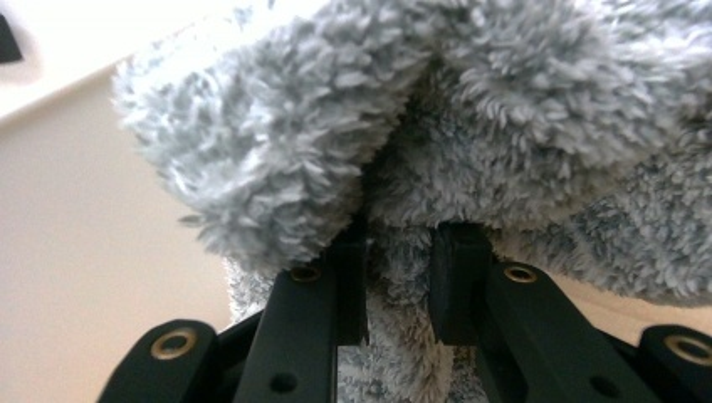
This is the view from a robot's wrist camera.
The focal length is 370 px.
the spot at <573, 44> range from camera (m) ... 0.061
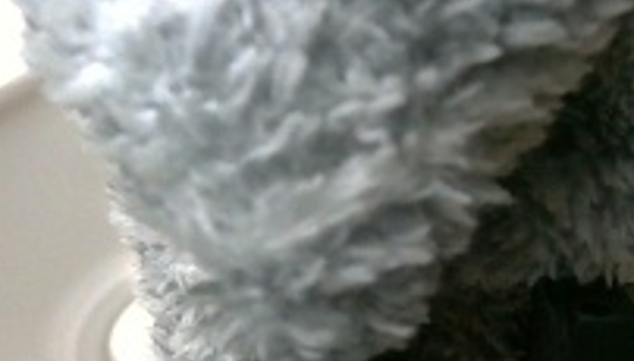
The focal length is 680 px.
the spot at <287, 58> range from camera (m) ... 0.065
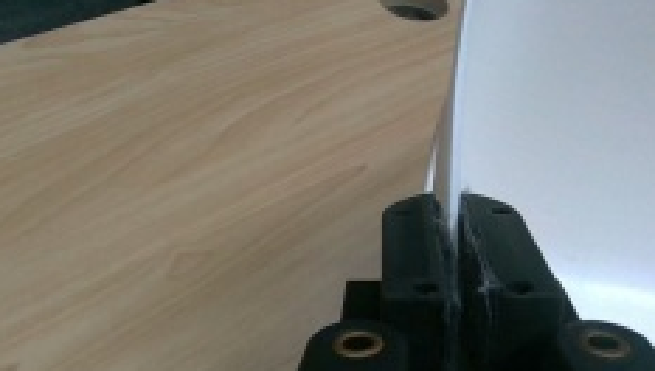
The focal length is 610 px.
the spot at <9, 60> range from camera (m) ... 0.353
